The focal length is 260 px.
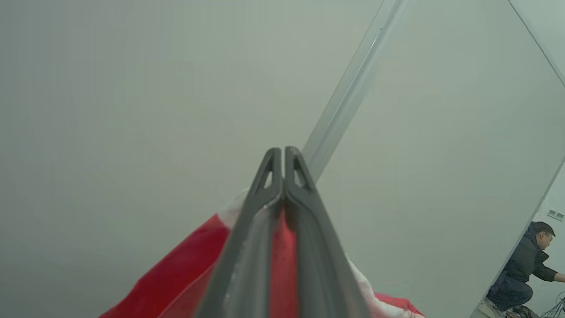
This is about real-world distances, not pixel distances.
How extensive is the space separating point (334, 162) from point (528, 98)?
726mm

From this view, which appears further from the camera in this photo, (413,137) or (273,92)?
(413,137)

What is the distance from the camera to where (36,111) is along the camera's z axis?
329 millimetres

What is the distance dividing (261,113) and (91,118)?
10.47 inches

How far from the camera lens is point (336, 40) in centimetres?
47.5

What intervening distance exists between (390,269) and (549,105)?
0.753 m

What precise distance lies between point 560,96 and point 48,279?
4.765ft

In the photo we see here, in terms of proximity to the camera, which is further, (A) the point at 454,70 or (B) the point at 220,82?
(A) the point at 454,70

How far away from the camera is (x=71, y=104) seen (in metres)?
0.344

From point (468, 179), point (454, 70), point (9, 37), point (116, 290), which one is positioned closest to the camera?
point (9, 37)

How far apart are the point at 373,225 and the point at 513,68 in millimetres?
603

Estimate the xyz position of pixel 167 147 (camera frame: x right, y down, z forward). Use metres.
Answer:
(-0.189, -0.020, 0.416)

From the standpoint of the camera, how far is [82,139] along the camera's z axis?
1.189 ft

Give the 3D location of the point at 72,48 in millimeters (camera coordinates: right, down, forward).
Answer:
(-290, -152, 326)

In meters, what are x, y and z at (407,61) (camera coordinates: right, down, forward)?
(0.276, -0.215, 0.555)

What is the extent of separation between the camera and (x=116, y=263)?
435 mm

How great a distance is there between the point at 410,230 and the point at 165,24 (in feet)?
2.503

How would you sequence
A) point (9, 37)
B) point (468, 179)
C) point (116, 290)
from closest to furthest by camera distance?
point (9, 37) → point (116, 290) → point (468, 179)

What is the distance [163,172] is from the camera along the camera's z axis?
1.393ft

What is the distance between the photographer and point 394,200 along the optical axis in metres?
0.675

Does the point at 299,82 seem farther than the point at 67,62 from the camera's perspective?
Yes

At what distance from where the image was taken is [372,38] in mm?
497

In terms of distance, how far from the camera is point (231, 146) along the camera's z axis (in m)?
0.461
